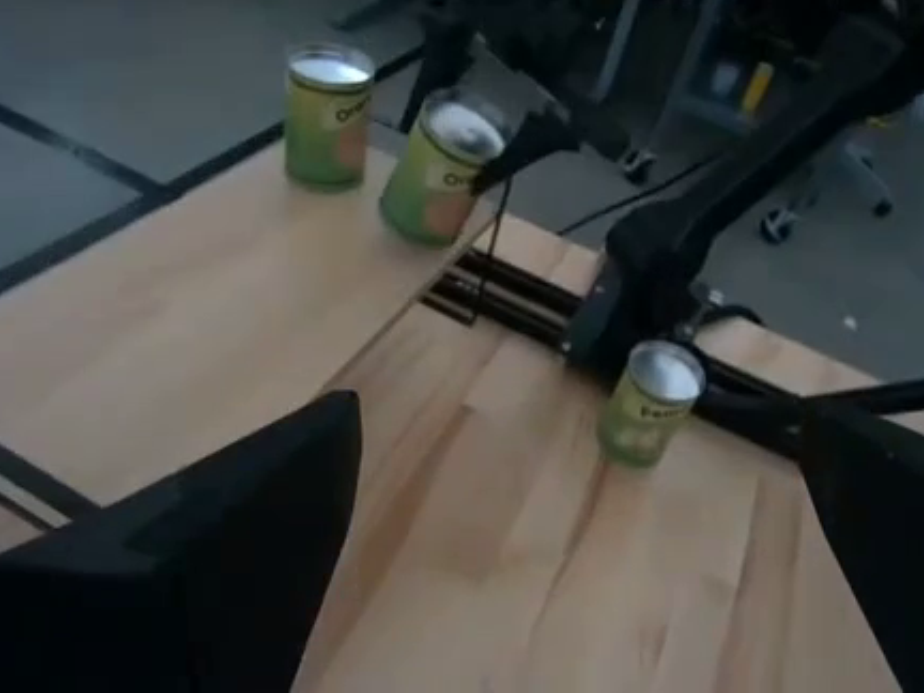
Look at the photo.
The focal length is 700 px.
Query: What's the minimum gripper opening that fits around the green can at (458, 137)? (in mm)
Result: 54 mm.
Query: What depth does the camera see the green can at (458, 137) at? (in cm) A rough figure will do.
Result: 47 cm.
